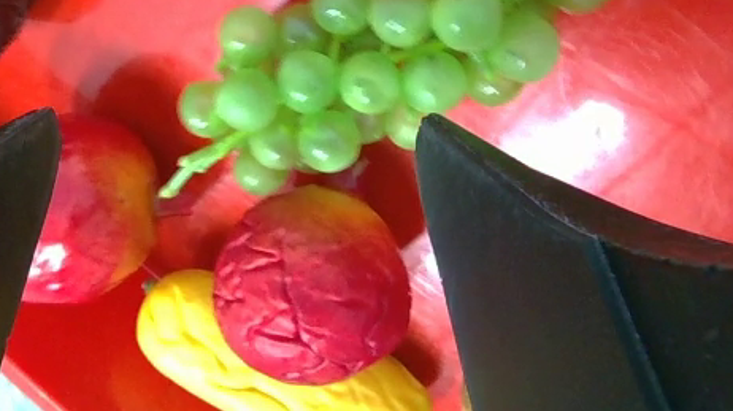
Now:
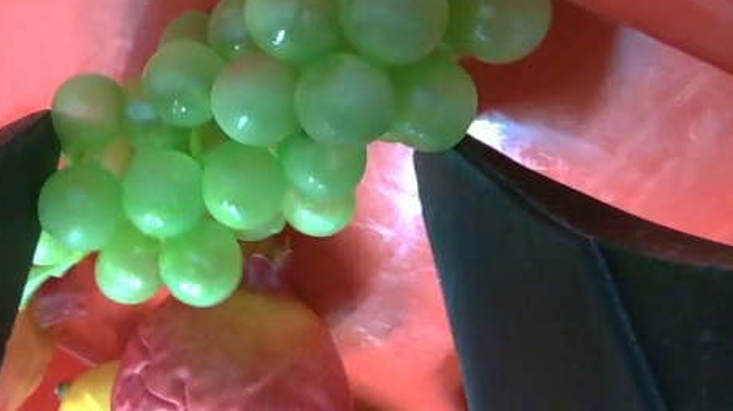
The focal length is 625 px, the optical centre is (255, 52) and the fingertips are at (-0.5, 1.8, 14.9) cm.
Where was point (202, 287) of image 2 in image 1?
[328, 155]
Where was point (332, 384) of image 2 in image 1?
[395, 265]
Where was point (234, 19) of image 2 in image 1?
out of view
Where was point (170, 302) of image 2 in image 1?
[271, 196]
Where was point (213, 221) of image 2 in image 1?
[341, 108]
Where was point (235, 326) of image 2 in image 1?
[322, 204]
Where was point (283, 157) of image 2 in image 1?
[403, 71]
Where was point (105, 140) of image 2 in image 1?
[260, 53]
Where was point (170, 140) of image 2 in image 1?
[317, 48]
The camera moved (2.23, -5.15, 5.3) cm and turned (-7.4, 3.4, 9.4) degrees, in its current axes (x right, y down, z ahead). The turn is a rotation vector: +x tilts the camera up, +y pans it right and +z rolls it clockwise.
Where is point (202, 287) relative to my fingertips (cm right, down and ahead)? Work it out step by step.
Match in image 1: (328, 155)
Lens distortion: small
Without the rotation = (328, 155) rotated by (7.4, -3.4, -9.4) degrees = (299, 63)
Parallax in y = 63 - 287 = -224 px
Pixels from centre = 63 - 52 = 11 px
Depth = (focal length * move down - pixels from centre * move ahead) / parallax = (625 * (-5.15) - 11 * 5.3) / (-224) = (-3218.75 - 58.3) / (-224) = -3277.05 / (-224) = 14.6 cm
Right of the camera = (x - centre x) * depth / focal length = (202 - 255) * 14.6 / 625 = -1.2 cm
Down from the camera = (y - centre y) * depth / focal length = (287 - 52) * 14.6 / 625 = 5.5 cm
Offset = (right, down, depth) - fingertips = (-1.2, 5.5, 14.6) - (-0.5, 1.8, 14.9) = (-0.7, 3.7, -0.3) cm
Would closing now pinch that exact spot? no
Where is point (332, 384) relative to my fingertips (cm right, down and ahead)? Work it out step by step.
Match in image 1: (395, 265)
Lens distortion: small
Without the rotation = (395, 265) rotated by (7.4, -3.4, -9.4) degrees = (378, 155)
Parallax in y = 155 - 384 = -229 px
Pixels from centre = 155 - 52 = 103 px
Depth = (focal length * move down - pixels from centre * move ahead) / parallax = (625 * (-5.15) - 103 * 5.3) / (-229) = (-3218.75 - 545.9) / (-229) = -3764.65 / (-229) = 16.4 cm
Right of the camera: about 2.1 cm
Down from the camera: about 8.8 cm
Offset = (right, down, depth) - fingertips = (2.1, 8.8, 16.4) - (-0.5, 1.8, 14.9) = (2.6, 7.0, 1.5) cm
Would closing now pinch that exact spot? no
